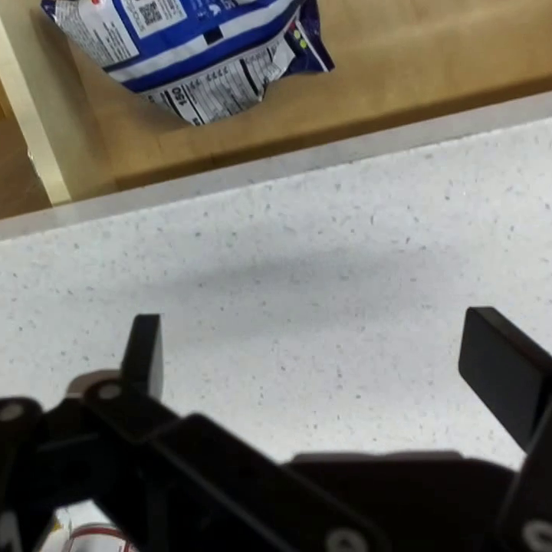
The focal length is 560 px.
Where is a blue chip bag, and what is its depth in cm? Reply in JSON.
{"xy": [196, 52], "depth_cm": 30.9}
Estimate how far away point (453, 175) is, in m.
0.234
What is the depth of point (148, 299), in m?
0.274
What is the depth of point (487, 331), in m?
0.147
